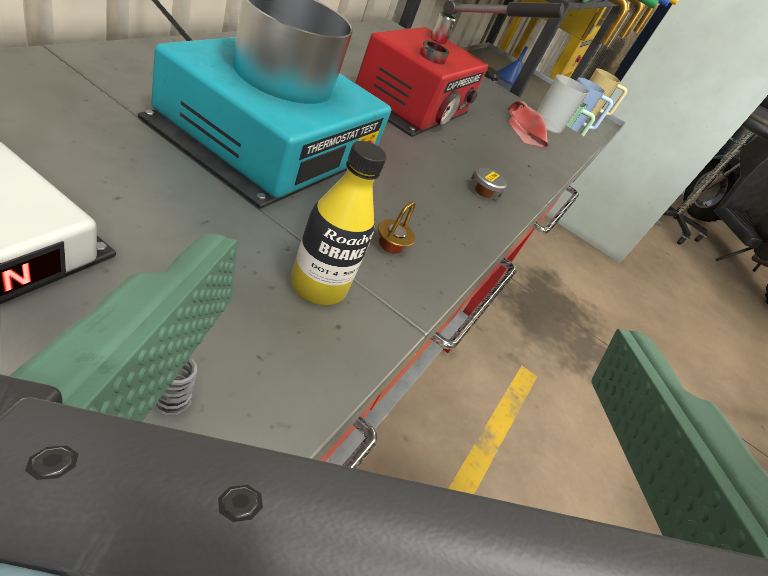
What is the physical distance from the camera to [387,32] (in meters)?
0.977

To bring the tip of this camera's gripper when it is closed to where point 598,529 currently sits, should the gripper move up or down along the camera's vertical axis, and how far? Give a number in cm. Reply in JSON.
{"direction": "down", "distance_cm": 2.3}

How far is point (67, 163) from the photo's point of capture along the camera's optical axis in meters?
0.593

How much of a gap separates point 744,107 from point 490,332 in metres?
1.532

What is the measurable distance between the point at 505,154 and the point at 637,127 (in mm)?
1813

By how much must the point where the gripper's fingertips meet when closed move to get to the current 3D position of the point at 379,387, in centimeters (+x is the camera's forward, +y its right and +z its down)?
(37.4, -1.6, 9.4)

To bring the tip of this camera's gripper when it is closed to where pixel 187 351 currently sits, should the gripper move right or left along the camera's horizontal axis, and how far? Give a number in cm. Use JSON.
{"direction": "left", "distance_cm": 5.8}

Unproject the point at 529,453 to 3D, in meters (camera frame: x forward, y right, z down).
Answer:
(1.665, 0.469, 0.533)

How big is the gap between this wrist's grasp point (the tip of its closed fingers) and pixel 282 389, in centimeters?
35.6

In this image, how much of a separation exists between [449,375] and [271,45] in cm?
135.0

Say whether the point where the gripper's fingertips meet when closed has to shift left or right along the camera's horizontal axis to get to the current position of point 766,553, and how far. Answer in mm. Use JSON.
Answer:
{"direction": "right", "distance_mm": 52}

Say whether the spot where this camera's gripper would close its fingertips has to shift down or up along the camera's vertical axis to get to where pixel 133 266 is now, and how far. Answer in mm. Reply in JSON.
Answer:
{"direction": "up", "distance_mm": 29}

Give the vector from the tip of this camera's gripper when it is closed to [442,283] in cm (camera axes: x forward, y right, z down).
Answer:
(53.2, 6.6, -1.3)

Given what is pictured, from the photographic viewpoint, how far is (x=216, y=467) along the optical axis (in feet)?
0.197

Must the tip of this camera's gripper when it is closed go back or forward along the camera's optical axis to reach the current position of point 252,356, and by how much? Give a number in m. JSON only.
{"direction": "forward", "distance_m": 0.343}

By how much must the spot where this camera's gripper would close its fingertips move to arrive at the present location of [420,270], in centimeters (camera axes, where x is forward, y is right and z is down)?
(53.5, 3.8, -3.1)

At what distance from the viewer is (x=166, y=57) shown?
65.9 centimetres

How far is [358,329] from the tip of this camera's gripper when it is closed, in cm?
42.1

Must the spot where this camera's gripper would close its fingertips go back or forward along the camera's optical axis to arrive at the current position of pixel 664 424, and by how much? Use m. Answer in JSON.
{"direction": "back", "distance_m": 0.035}

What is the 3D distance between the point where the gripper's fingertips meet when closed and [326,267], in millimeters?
389
